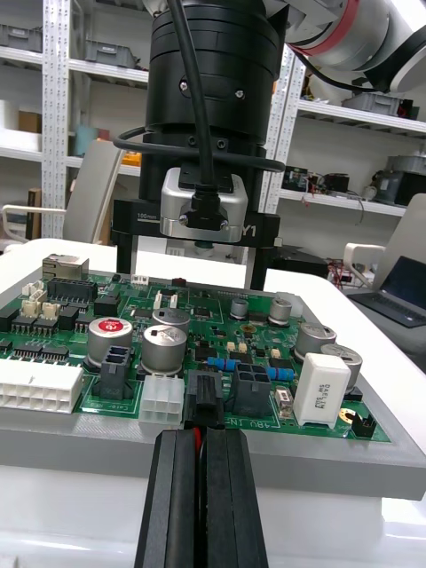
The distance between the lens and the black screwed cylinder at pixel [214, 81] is 20.9cm.
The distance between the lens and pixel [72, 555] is 12.2cm.
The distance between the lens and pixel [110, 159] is 101.5cm.
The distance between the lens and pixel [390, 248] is 166.4cm.
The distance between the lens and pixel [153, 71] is 22.5cm.
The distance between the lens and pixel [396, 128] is 230.6cm.
